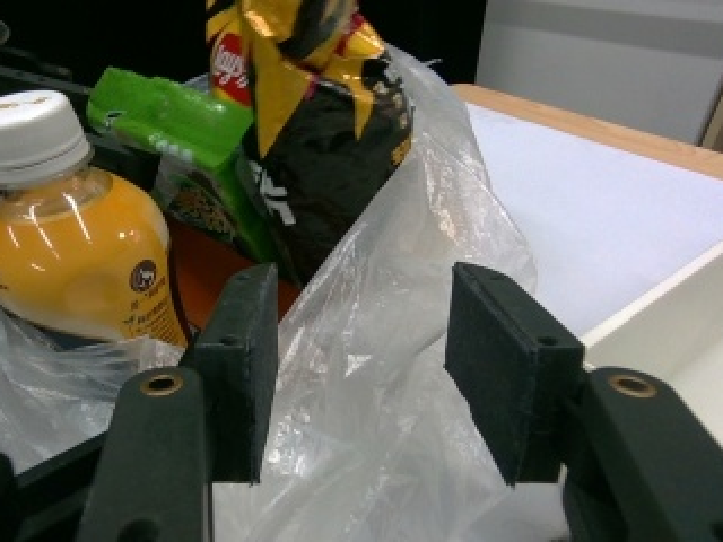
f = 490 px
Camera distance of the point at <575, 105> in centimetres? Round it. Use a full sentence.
The estimated depth of the point at <575, 105> from the camera is 149 centimeters.

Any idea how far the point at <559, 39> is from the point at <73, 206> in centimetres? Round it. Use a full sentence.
The distance separating the point at <559, 39> and the point at <73, 206> is roughly 158 centimeters.

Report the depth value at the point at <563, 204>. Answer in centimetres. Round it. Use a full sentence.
The point at <563, 204> has a depth from the camera of 38 centimeters.

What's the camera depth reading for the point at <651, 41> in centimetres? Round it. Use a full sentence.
By my estimate, the point at <651, 41> is 128 centimeters from the camera.

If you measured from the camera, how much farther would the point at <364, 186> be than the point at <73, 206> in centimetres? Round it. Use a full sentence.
The distance from the camera to the point at <364, 186> minus the distance to the point at <73, 206> comes out to 6 centimeters.

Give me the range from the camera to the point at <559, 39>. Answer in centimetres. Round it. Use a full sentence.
In camera coordinates, the point at <559, 39> has a depth of 144 centimeters.

